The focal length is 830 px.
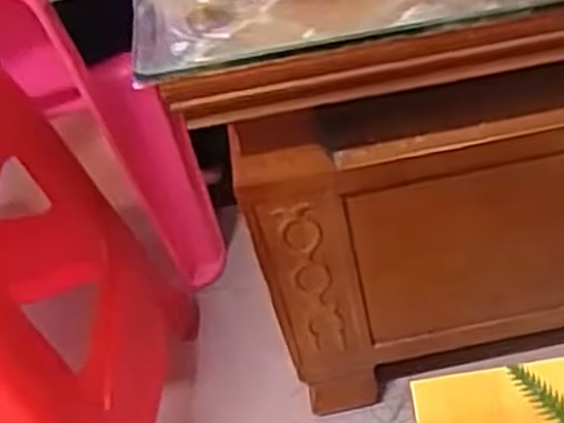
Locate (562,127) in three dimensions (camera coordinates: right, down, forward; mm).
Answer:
(246, -74, 710)

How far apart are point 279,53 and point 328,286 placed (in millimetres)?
299

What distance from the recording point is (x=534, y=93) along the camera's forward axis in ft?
2.261

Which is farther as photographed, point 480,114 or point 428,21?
point 480,114

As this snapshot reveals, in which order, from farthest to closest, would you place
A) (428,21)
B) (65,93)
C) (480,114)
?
(65,93) → (480,114) → (428,21)

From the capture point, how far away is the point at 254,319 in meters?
1.147

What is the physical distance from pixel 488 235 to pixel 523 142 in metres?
0.112

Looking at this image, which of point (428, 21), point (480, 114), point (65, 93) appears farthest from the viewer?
point (65, 93)

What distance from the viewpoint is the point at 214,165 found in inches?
50.65

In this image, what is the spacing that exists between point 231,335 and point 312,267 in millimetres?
367

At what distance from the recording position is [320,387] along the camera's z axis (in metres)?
0.967

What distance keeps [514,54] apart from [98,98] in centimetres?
57.2

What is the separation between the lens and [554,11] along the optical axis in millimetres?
596

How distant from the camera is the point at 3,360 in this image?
719 mm

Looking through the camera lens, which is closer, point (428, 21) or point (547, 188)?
point (428, 21)

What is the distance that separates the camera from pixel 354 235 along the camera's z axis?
30.65 inches

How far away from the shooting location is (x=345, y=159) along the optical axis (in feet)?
2.361

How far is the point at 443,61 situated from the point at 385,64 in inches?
1.74

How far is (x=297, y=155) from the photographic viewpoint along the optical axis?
0.711 metres

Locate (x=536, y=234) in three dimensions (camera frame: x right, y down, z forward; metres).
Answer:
(0.250, 0.022, 0.787)

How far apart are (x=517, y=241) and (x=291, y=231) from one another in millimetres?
221

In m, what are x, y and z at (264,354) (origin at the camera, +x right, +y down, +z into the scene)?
(-0.019, 0.192, 1.112)
